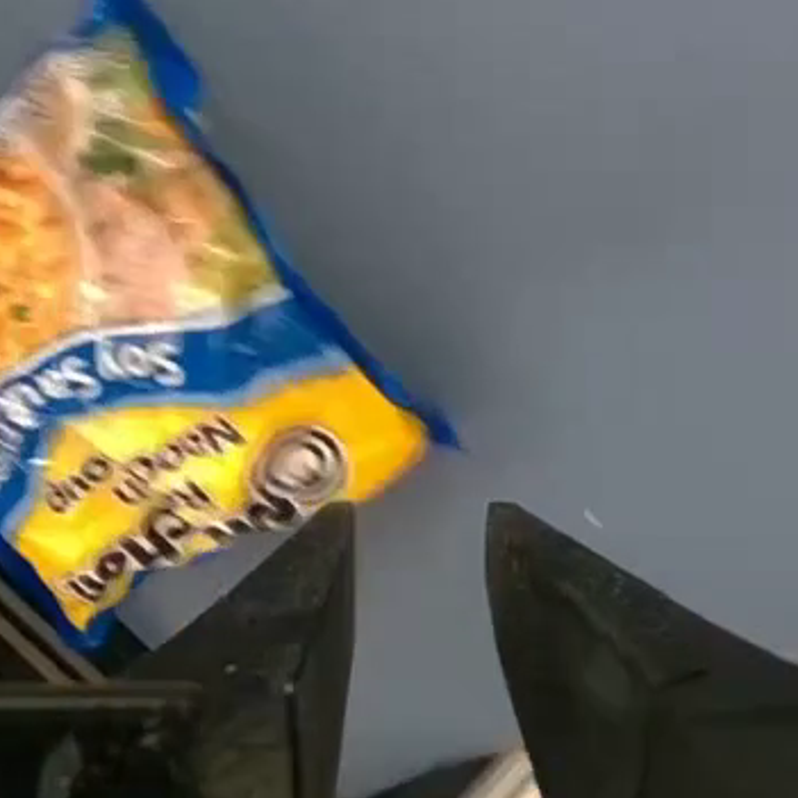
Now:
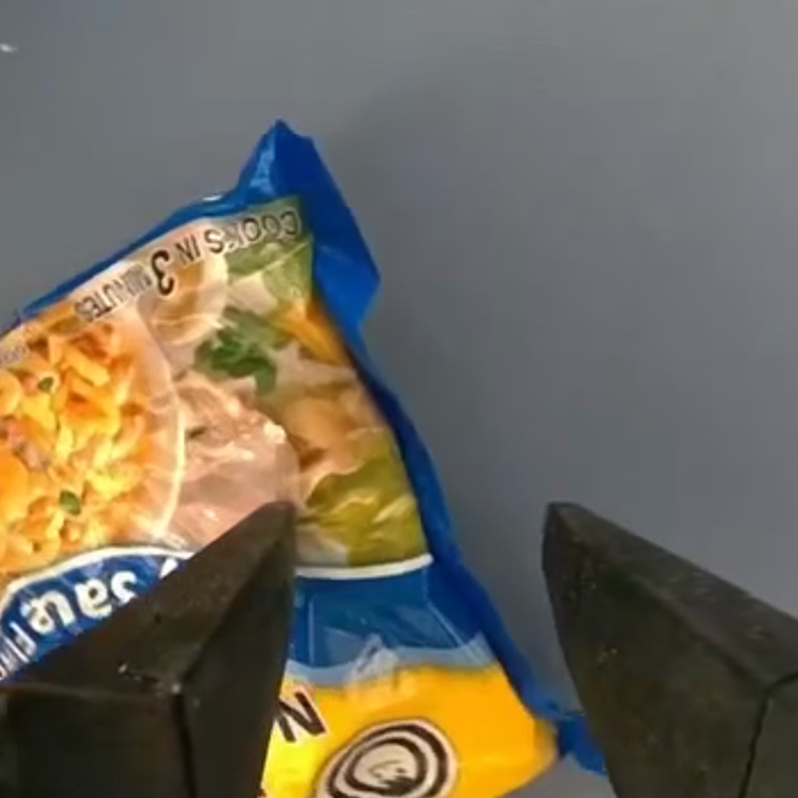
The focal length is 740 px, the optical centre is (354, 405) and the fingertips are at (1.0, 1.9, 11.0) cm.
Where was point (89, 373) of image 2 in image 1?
[6, 200]
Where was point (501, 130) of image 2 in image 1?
out of view
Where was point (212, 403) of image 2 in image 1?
[102, 202]
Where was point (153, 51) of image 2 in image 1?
out of view
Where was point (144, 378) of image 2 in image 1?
[49, 194]
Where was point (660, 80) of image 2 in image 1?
out of view
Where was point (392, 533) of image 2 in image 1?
[251, 277]
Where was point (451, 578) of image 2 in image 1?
[306, 306]
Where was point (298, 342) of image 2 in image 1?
[152, 137]
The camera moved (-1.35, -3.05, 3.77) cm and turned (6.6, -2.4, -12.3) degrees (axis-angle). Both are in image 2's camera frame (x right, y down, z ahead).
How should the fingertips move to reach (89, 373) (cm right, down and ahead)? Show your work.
In image 1: (6, 200)
Lens distortion: small
Without the rotation = (6, 200) rotated by (-6.6, 2.4, 12.3) degrees = (93, 229)
Shift in y = 229 - 373 = -144 px
Pixels from centre = 229 - 405 = -176 px
Depth = (focal length * move down - pixels from centre * move ahead) / shift = (740 * (-3.05) - (-176) * 3.77) / (-144) = (-2257 - (-663.52)) / (-144) = -1593.48 / (-144) = 11.1 cm
Right of the camera = (x - centre x) * depth / focal length = (89 - 354) * 11.1 / 740 = -4.0 cm
Down from the camera = (y - centre y) * depth / focal length = (373 - 405) * 11.1 / 740 = -0.5 cm
Offset = (right, down, depth) - fingertips = (-4.0, -0.5, 11.1) - (1.0, 1.9, 11.0) = (-5.0, -2.4, 0.1) cm
Would the fingertips close on that exact spot? no
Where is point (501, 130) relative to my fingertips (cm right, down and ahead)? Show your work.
In image 1: out of view, so can't triangulate
Depth by eye ~ 10.5 cm
Right of the camera = (x - centre x) * depth / focal length = (501 - 354) * 10.5 / 740 = 2.1 cm
Down from the camera = (y - centre y) * depth / focal length = (130 - 405) * 10.5 / 740 = -3.9 cm
Offset = (right, down, depth) - fingertips = (2.1, -3.9, 10.5) - (1.0, 1.9, 11.0) = (1.1, -5.8, -0.5) cm
Would the fingertips close on that exact spot? no
